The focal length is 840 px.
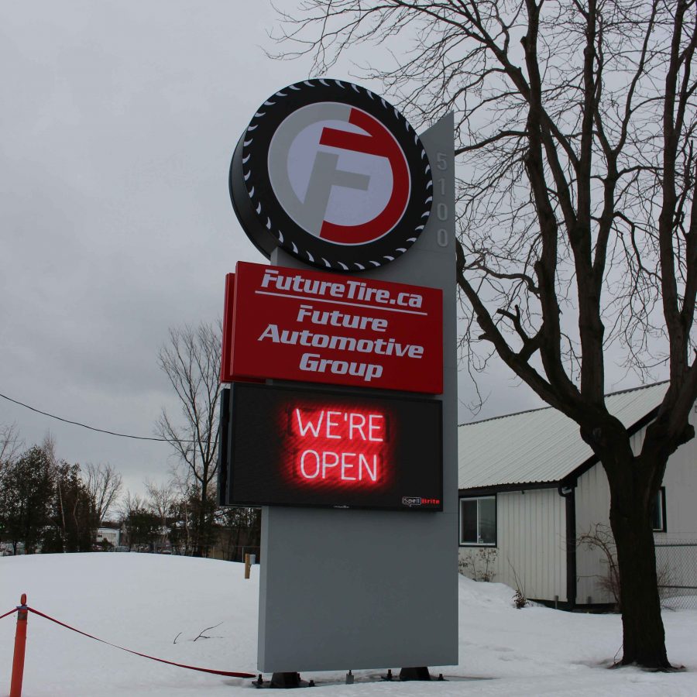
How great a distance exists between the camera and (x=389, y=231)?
9648 millimetres

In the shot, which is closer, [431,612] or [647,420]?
[431,612]

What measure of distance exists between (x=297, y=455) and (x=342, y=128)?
3.87m

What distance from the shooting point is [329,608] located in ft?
27.8

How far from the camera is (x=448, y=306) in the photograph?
32.4 ft

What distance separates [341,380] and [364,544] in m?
1.73

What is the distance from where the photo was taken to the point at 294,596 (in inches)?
328

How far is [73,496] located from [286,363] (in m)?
46.4

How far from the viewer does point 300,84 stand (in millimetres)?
9555

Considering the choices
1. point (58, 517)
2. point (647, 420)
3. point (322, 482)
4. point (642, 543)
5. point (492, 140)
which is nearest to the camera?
point (322, 482)

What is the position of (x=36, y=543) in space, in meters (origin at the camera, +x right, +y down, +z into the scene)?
(-16.54, 10.33, 44.41)

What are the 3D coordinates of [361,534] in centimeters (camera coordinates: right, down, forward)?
(13, 194, 873)

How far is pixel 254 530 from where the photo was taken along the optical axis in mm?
42562

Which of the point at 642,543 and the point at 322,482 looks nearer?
the point at 322,482

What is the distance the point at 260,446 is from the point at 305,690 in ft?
7.40

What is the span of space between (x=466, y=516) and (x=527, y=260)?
11414 millimetres

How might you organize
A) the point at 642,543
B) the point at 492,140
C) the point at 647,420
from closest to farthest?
the point at 642,543
the point at 492,140
the point at 647,420

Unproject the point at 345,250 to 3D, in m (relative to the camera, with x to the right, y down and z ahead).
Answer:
(-0.04, -1.09, 9.30)

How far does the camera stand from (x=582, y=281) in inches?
448

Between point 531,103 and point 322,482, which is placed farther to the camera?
point 531,103

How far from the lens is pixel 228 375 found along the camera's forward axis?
8.52m

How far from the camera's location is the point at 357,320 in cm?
908

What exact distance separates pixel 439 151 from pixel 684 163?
3958mm
